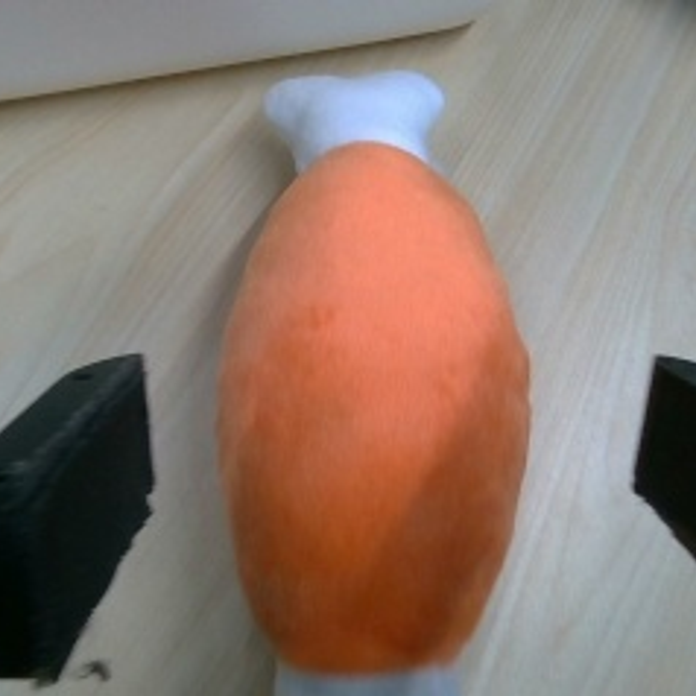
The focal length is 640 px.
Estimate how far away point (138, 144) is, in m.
0.199
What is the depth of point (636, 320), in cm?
19.9
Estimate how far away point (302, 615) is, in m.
0.119
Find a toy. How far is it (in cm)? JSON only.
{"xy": [372, 410], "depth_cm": 12.3}
